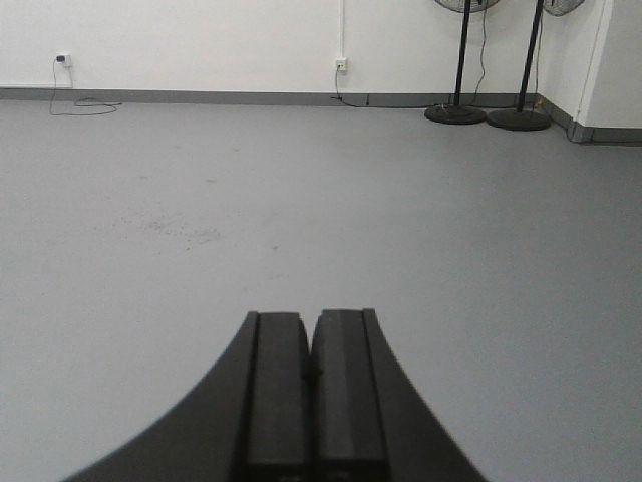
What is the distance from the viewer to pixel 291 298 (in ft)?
5.193

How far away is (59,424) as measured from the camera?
1.169m

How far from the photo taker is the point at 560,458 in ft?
3.527

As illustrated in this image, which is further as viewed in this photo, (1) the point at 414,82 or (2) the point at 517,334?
(1) the point at 414,82

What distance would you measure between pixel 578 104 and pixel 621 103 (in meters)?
0.211

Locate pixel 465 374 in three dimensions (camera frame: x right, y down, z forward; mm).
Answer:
(405, 401, 1293)

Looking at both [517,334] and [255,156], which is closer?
[517,334]

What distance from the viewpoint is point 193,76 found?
3.651 m

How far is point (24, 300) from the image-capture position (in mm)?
1597

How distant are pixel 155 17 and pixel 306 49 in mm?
1069

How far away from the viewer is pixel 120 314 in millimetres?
1525

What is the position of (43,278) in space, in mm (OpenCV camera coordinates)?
(-903, 203, 1703)

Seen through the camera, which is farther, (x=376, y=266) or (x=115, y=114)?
(x=115, y=114)

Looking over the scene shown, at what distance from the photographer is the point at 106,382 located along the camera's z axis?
128.2cm

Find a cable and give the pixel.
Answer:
[81, 103]

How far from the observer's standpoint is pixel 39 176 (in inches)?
99.00

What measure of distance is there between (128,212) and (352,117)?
1.722 m

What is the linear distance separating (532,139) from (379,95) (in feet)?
3.593
